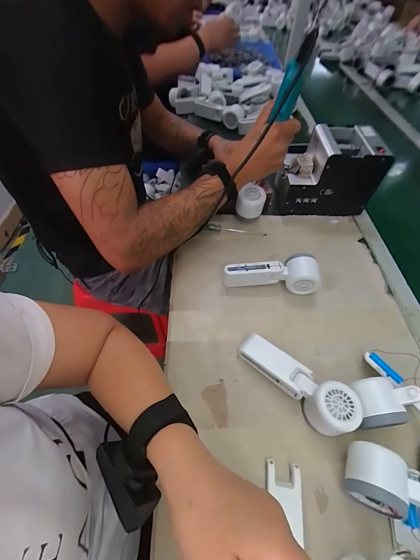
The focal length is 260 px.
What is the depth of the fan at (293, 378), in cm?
35.3
